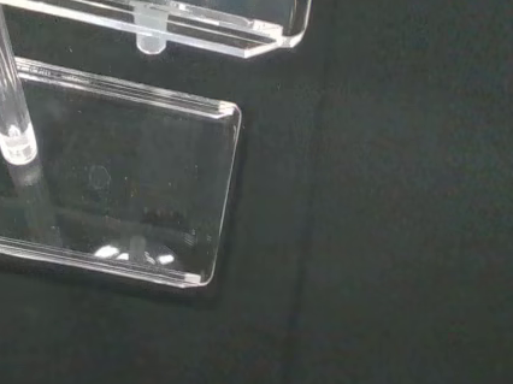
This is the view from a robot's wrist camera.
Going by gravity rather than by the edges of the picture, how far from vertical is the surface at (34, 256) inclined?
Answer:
90°
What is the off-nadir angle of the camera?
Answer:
25°
